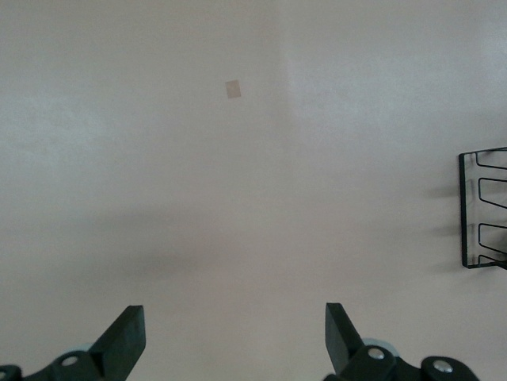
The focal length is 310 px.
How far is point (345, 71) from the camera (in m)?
0.548
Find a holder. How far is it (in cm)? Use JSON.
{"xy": [485, 210], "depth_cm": 59.0}
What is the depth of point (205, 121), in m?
0.555
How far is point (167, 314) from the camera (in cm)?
60.8
